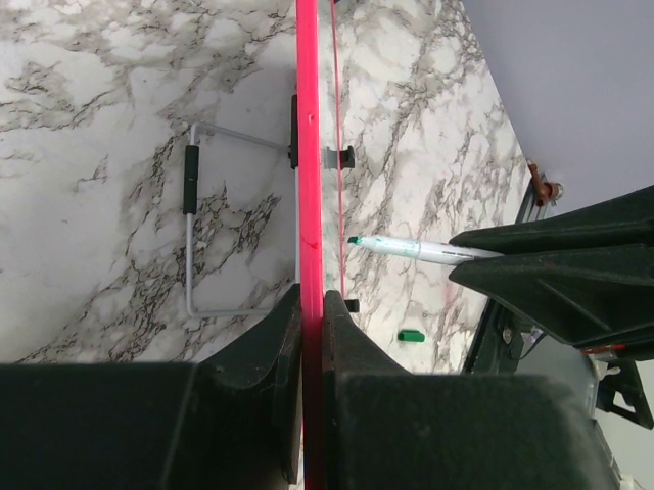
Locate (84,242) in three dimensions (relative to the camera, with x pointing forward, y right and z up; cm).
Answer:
(25.9, -16.0, 0.5)

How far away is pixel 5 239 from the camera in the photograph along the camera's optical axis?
0.758ft

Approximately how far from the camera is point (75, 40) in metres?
0.265

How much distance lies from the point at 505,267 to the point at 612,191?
823 millimetres

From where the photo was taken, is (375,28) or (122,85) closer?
(122,85)

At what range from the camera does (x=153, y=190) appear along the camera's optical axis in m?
0.293

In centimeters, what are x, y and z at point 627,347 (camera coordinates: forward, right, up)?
(19.0, 14.3, -4.7)

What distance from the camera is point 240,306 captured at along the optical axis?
33.6cm

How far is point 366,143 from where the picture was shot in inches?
18.40

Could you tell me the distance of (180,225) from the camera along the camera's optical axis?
305mm

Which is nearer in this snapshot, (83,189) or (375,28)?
(83,189)

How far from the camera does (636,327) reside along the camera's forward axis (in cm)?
17.6

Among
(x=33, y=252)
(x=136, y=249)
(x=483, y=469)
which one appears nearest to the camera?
(x=483, y=469)

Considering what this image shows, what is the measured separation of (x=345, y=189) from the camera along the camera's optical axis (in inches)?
17.20

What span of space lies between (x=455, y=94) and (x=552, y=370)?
1.897 ft

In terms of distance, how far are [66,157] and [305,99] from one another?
213 millimetres

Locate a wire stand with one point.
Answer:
(191, 184)

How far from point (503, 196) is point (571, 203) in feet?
0.865
